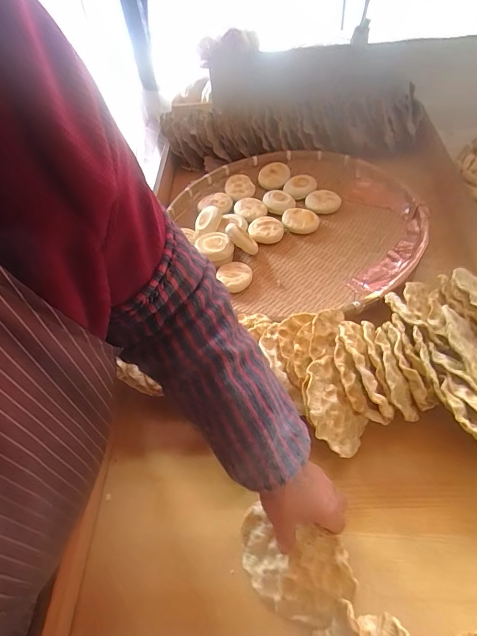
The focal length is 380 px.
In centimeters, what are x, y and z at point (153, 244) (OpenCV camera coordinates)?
(-6.6, -5.6, 29.9)

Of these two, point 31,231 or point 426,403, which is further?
point 426,403

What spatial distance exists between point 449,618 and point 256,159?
846 mm

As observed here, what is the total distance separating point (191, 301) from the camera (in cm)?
35.7

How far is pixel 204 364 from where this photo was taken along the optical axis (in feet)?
1.178

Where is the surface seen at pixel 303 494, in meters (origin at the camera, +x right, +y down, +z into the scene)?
(0.064, 0.173, 0.375)

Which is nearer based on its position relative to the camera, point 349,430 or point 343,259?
point 349,430

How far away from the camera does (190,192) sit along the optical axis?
0.832 meters

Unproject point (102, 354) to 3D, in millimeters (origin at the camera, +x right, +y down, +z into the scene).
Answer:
(-93, 25, 262)

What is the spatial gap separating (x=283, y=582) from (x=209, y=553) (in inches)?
3.78

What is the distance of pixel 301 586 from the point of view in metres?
0.411

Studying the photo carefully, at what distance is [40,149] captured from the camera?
0.172m

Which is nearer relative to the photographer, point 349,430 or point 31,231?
point 31,231

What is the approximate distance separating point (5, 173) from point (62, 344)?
95mm

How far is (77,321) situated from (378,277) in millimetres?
577

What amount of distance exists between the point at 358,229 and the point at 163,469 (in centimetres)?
57.9

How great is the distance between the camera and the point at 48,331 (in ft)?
0.695

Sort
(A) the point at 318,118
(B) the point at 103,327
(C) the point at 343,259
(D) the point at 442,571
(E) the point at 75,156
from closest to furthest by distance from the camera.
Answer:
(E) the point at 75,156 → (B) the point at 103,327 → (D) the point at 442,571 → (C) the point at 343,259 → (A) the point at 318,118

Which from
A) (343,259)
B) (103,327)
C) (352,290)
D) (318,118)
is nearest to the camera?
(103,327)

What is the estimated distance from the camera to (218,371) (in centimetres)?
35.8

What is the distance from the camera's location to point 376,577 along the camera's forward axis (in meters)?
0.440

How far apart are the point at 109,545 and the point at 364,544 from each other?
31.6 centimetres

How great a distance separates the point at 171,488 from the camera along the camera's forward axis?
0.512 metres
